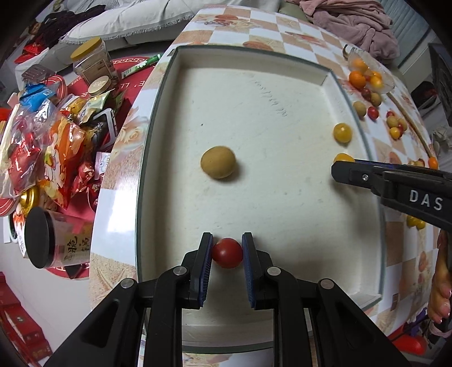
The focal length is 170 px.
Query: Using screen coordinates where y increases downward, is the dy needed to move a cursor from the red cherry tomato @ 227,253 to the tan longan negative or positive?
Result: negative
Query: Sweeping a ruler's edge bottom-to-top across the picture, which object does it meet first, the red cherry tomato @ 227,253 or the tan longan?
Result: the red cherry tomato
